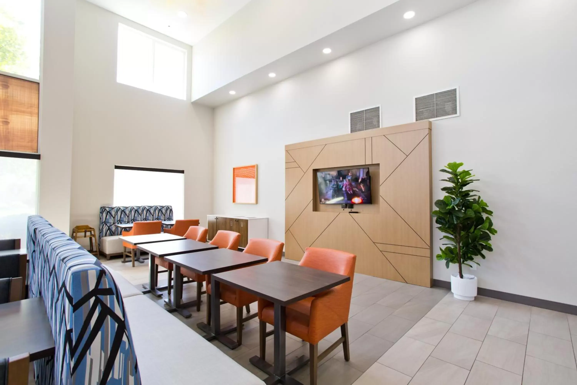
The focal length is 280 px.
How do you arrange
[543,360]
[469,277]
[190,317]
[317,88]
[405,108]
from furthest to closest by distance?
[317,88]
[405,108]
[469,277]
[190,317]
[543,360]

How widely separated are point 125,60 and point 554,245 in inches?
377

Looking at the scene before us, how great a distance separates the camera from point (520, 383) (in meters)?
2.10

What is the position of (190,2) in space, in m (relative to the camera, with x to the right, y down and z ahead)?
(-2.31, -4.48, 6.61)

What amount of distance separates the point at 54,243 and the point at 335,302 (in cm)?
181

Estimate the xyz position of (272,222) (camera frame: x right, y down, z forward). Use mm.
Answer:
(-401, 760, 7082)

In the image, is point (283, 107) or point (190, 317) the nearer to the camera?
point (190, 317)

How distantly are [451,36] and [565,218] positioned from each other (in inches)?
120

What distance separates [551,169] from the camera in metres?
3.54

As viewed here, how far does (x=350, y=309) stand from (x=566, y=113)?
3613mm

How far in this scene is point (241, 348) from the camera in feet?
8.46

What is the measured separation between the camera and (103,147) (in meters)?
6.94

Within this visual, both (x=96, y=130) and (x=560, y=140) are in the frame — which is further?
(x=96, y=130)

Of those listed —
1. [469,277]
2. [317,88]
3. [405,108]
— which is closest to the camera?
[469,277]

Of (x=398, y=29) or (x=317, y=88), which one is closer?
(x=398, y=29)

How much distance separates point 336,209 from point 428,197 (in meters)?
1.83

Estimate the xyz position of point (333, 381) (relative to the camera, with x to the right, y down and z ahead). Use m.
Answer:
(0.34, 1.43, 2.12)

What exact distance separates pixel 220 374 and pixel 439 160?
435cm

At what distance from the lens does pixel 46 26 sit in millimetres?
4996

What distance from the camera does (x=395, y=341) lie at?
2.73 m

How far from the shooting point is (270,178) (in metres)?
7.17

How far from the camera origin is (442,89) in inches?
176

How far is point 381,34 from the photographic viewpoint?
5.03 m
